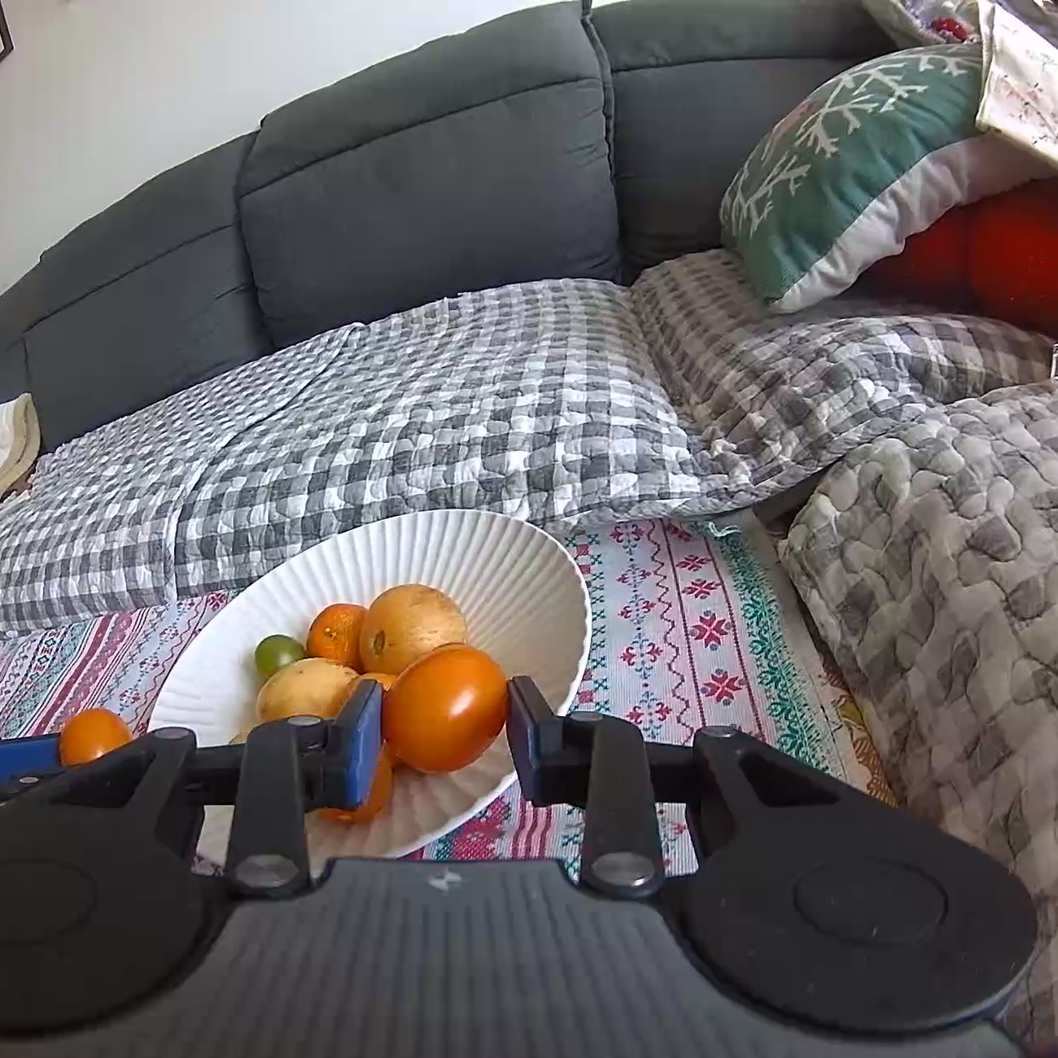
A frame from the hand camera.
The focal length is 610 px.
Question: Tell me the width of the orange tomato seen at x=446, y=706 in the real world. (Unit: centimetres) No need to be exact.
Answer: 3 centimetres

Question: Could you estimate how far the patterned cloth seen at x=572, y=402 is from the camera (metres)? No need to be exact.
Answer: 0.37 metres

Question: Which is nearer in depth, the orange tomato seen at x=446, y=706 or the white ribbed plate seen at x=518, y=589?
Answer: the orange tomato

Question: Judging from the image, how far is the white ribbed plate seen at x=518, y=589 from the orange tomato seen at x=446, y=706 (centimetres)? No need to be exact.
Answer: 15 centimetres

